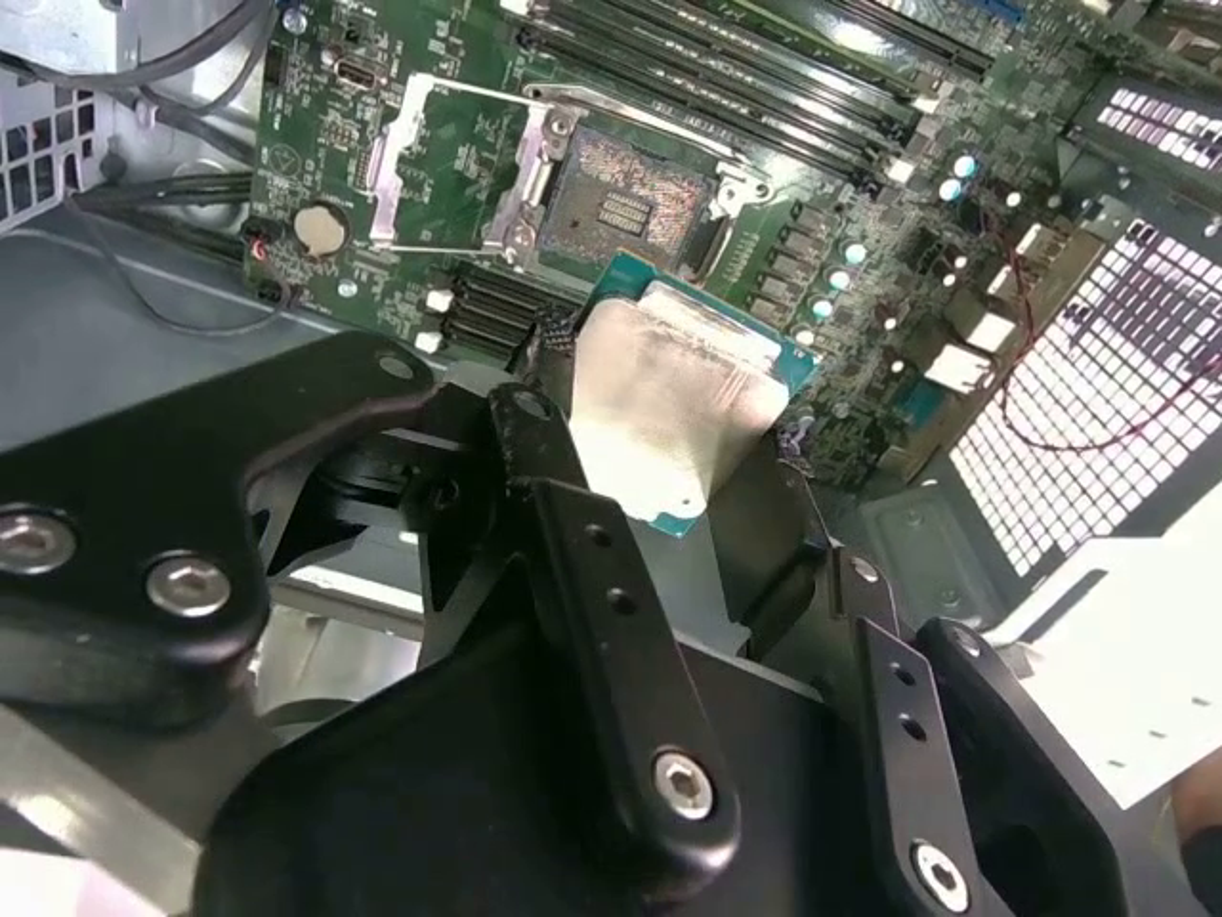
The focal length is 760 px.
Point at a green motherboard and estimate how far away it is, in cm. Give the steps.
Pixel: (825, 161)
Opposite edges: (256, 244), (995, 244)
Size in pixels = 995 - 256 = 739 px
True size ~ 29.5 cm
Distance from the camera = focal length * true size / size in pixels = 760 * 29.5 / 739 = 30.3 cm
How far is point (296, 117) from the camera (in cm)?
28.6
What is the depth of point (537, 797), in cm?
6.4
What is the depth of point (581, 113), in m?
0.28
